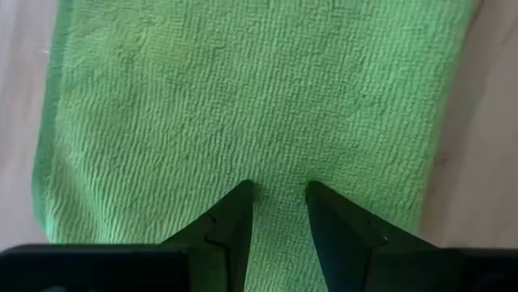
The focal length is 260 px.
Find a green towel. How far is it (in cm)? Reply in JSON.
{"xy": [211, 93], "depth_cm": 10.1}
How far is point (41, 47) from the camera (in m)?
0.10
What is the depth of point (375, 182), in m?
0.10
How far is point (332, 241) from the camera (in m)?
0.08
